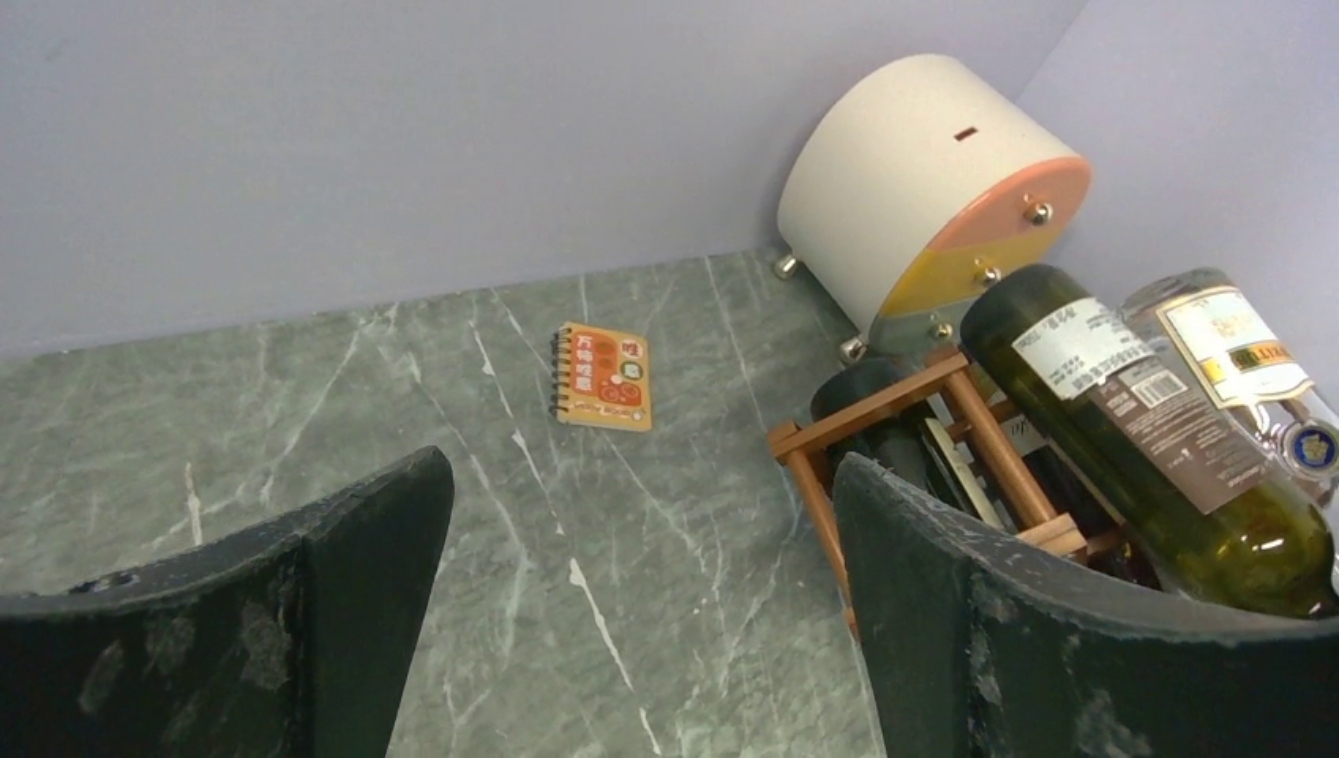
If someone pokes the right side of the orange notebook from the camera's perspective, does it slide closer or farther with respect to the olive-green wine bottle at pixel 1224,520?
farther
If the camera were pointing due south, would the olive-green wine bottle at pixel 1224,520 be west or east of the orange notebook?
west
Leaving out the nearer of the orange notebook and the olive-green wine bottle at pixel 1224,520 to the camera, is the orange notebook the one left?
yes
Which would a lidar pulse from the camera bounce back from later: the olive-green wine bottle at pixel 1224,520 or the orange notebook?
the orange notebook
